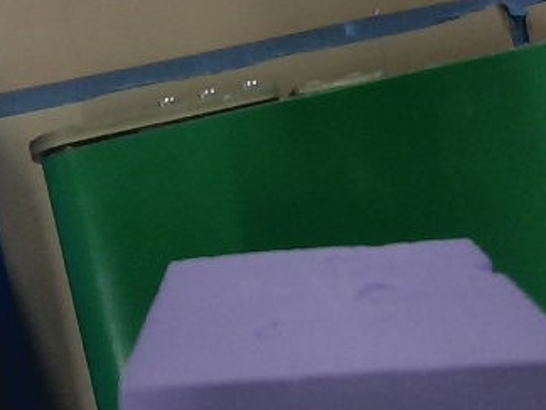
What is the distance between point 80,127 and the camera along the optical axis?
24.2 cm

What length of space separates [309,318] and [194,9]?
23.6cm

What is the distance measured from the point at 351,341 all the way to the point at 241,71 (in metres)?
0.232

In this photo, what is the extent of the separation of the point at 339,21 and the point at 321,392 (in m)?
0.258

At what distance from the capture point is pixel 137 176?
241mm

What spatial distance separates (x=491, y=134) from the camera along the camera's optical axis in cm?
26.2

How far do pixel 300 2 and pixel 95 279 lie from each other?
16.0 cm

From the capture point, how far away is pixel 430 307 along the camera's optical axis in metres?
0.114

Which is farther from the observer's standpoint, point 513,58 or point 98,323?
point 513,58

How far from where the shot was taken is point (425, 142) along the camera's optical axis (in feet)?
0.845

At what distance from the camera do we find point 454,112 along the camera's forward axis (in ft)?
0.855

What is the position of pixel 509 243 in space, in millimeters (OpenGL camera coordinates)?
(78, -13, -257)

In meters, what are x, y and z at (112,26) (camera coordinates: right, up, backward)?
(-0.066, 0.073, -0.319)

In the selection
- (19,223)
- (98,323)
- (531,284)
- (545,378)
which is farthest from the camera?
(19,223)

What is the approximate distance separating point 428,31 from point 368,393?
0.877 ft

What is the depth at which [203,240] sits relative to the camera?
9.53 inches

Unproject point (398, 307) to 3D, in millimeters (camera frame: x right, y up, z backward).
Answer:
(19, -15, -115)

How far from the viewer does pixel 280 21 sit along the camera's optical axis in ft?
1.084

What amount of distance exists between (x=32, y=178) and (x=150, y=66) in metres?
0.065

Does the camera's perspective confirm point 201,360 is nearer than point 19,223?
Yes

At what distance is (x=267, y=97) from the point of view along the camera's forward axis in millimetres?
252

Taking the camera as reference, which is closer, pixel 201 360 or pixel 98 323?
pixel 201 360

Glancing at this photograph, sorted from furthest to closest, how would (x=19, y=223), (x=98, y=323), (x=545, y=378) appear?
(x=19, y=223), (x=98, y=323), (x=545, y=378)
